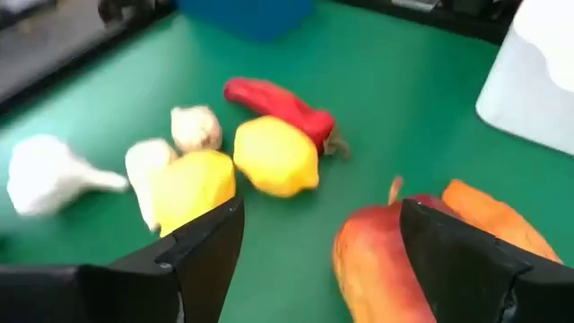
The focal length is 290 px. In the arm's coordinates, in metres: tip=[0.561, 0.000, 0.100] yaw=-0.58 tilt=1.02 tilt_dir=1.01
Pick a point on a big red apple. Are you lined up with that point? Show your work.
Big red apple: pixel (377, 265)
Spot straight below the gripper: (312, 290)
Gap right in the picture: about 0.027 m
Gap up in the picture: about -0.007 m (measured parallel to the ground, though from here the point appears above the landing spot)
Picture right, in the arm's axes = (cos(yaw), sin(yaw)) = (cos(-0.58), sin(-0.58)) = (0.836, -0.548)
Picture up, in the arm's axes = (-sin(yaw), cos(yaw)) = (0.548, 0.836)
Move = gap right * picture right + gap up * picture up = 0.027 * (0.836, -0.548) + (-0.007) * (0.548, 0.836) = (0.019, -0.021) m
Goal = tip + move = (0.561, 0.000) + (0.019, -0.021) = (0.580, -0.021) m
Length of the move = sqrt(0.019^2 + (-0.021)^2) = 0.028 m
Lined up (within 0.02 m)? 0.028 >= 0.02, so no
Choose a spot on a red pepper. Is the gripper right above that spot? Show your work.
Red pepper: pixel (278, 103)
Spot straight below the gripper: (312, 290)
Gap right in the picture: about -0.022 m
Gap up in the picture: about 0.142 m
Picture right, in the arm's axes = (cos(yaw), sin(yaw)) = (cos(-0.58), sin(-0.58)) = (0.836, -0.548)
Picture up, in the arm's axes = (-sin(yaw), cos(yaw)) = (0.548, 0.836)
Move = gap right * picture right + gap up * picture up = -0.022 * (0.836, -0.548) + 0.142 * (0.548, 0.836) = (0.059, 0.131) m
Goal = tip + move = (0.561, 0.000) + (0.059, 0.131) = (0.620, 0.131) m
Length of the move = sqrt(0.059^2 + 0.131^2) = 0.144 m
Lined up (within 0.02 m)? 0.144 >= 0.02, so no
